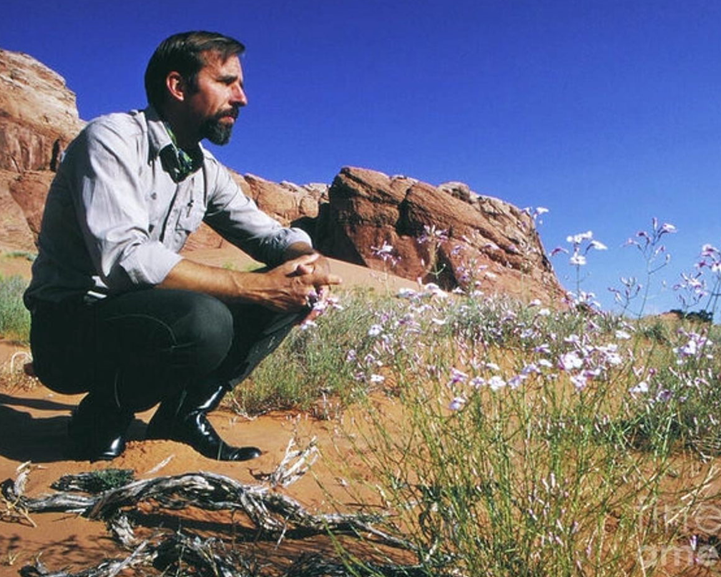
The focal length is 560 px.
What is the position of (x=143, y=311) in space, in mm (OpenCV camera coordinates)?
(-966, 101, 2485)

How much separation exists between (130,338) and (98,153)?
83 centimetres

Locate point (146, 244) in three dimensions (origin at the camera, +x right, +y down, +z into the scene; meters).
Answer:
(-0.92, -0.19, 2.41)

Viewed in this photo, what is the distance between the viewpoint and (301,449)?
243cm

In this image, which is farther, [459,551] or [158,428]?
[158,428]

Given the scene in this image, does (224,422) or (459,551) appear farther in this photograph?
(224,422)

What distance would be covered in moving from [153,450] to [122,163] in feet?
4.47

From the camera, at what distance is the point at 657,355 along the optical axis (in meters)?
3.90

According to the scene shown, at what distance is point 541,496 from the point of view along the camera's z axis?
54.6 inches

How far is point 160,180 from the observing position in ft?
8.98

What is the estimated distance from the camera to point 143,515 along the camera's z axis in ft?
6.73

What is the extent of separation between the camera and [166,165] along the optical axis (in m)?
2.75

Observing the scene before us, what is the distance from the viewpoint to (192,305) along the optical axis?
249 centimetres

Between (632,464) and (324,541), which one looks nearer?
(632,464)

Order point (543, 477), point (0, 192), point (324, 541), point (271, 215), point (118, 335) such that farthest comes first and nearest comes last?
point (271, 215) → point (0, 192) → point (118, 335) → point (324, 541) → point (543, 477)

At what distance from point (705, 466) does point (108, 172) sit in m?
3.00

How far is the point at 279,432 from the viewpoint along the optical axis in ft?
10.7

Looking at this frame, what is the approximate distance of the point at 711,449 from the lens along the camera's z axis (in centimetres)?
291

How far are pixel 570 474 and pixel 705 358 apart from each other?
78.5 inches

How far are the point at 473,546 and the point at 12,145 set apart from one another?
39019 millimetres

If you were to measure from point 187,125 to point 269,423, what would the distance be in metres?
1.81

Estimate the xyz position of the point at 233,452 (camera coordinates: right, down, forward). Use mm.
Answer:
(-624, 802, 2737)

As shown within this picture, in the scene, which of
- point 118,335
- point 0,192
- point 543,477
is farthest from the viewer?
point 0,192
